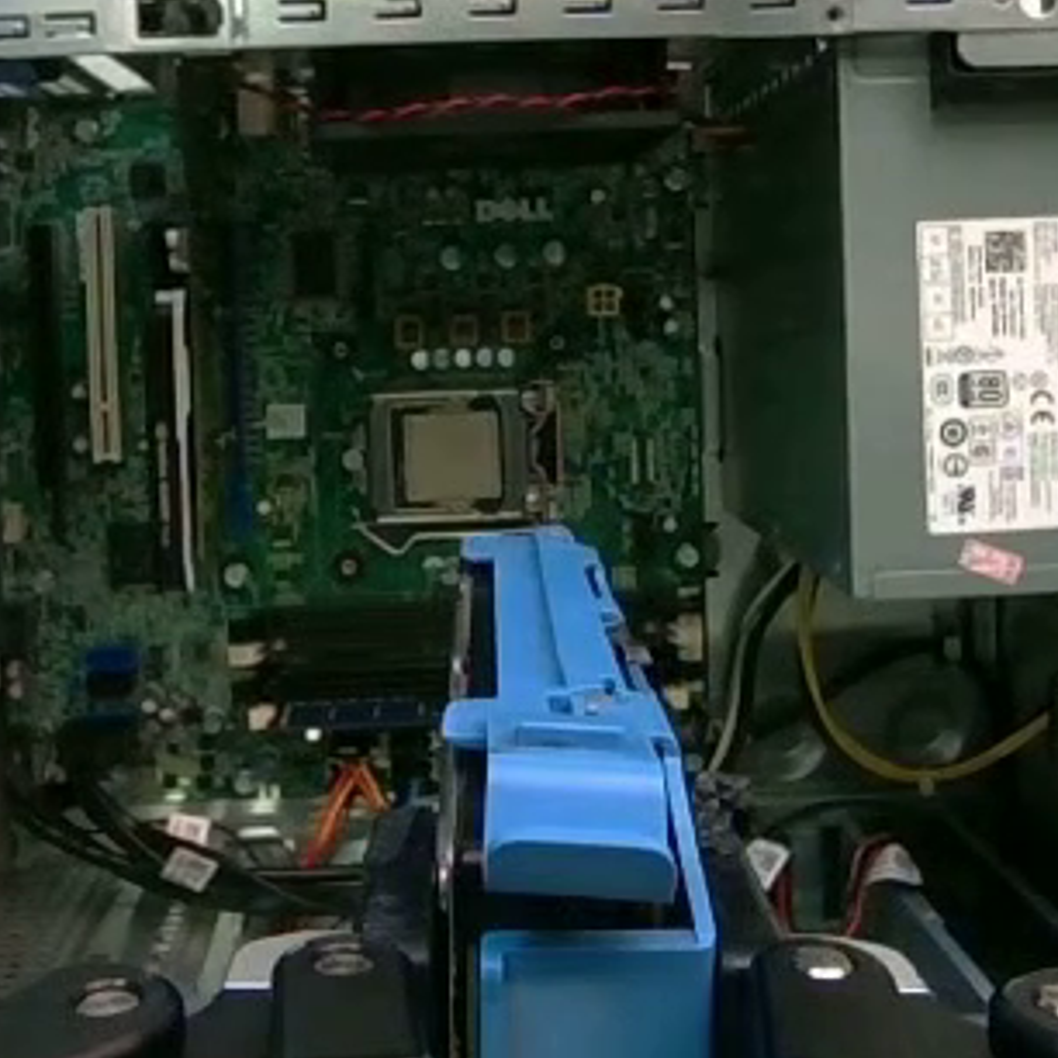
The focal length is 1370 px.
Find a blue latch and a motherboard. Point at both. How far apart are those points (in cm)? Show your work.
Blue latch: at (579, 738), depth ≈ 14.8 cm
Motherboard: at (285, 368), depth ≈ 47.0 cm
Offset across the image ≈ 8.2 cm
Depth offset = 47.0 - 14.8 = 32.2 cm
Total distance = √(offset across the image² + depth offset²) = √(8.2² + 32.2²) = 33.2 cm
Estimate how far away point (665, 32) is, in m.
0.320
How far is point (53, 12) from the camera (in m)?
0.313
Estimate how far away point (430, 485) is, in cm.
46.7
